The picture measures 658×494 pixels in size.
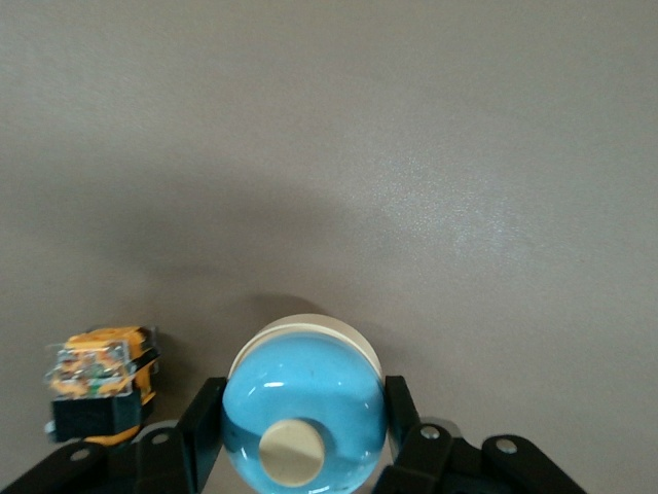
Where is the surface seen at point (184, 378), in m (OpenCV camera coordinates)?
(-0.071, 0.063, 0.192)

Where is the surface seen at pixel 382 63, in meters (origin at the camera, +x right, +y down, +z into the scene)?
(0.023, -0.084, 0.180)

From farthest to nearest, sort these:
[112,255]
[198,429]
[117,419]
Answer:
1. [112,255]
2. [117,419]
3. [198,429]

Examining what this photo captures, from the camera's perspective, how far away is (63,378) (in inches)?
6.41

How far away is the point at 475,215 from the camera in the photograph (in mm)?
187

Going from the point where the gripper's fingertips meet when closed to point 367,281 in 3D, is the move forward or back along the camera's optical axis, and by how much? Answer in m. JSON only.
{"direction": "forward", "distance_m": 0.025}

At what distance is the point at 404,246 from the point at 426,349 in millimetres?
51

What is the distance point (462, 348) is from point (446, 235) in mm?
56

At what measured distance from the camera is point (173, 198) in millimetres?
184

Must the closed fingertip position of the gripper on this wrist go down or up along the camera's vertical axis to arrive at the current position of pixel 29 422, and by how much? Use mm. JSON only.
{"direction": "down", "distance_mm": 25}

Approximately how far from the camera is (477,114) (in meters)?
0.18

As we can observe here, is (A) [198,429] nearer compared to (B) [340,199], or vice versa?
(A) [198,429]

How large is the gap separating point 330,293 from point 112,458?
10.6 centimetres

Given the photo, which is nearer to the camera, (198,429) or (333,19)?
(198,429)

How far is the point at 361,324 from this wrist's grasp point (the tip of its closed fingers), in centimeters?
4.4

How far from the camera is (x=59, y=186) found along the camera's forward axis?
0.18 m

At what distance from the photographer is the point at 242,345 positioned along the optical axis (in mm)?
191

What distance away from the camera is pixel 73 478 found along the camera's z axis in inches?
3.75

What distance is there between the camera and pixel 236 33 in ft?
0.58

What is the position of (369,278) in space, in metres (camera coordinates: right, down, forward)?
(0.018, 0.014, 0.189)

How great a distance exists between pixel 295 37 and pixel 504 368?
0.606 feet

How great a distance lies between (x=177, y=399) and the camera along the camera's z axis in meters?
0.19

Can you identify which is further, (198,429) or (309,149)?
(309,149)

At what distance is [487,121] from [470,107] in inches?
0.41

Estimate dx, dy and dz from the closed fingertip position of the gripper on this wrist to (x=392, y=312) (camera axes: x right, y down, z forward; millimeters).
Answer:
(40, -29, 27)

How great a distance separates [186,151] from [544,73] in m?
0.17

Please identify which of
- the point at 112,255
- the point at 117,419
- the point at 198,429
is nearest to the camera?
the point at 198,429
